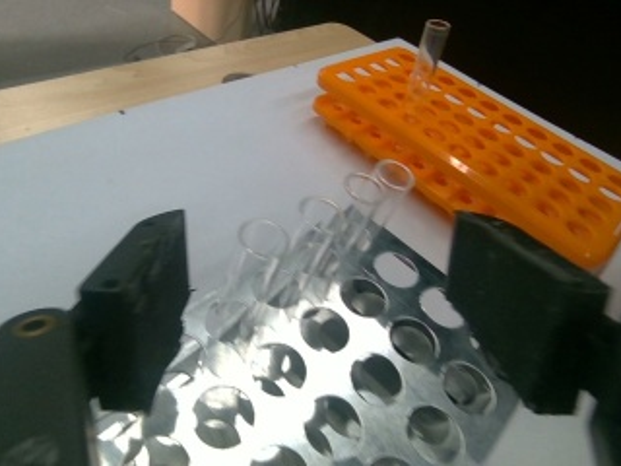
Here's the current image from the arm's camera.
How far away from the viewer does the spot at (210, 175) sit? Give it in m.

0.302

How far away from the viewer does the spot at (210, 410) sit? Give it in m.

0.122

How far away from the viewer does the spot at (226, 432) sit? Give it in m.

0.119

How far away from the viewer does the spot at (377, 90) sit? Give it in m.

0.346

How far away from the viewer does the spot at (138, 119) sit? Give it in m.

0.326

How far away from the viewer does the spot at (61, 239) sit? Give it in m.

0.234

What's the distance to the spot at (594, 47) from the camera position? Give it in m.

0.919

